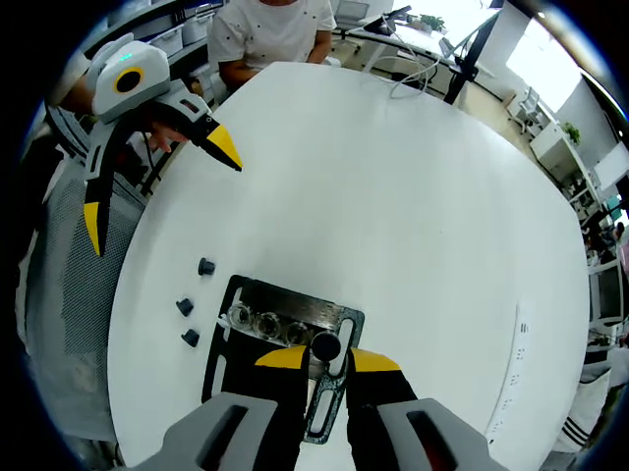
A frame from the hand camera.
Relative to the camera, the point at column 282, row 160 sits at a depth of 248 millimeters.
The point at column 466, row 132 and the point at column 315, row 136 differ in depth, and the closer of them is the point at column 315, row 136.
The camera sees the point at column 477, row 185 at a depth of 267 millimeters.
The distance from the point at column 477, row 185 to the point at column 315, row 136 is 272 millimeters.
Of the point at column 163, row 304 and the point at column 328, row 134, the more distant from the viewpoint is the point at column 328, row 134.
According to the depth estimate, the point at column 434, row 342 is 190 millimeters from the camera.
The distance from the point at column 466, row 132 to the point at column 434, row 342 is 417 millimeters.
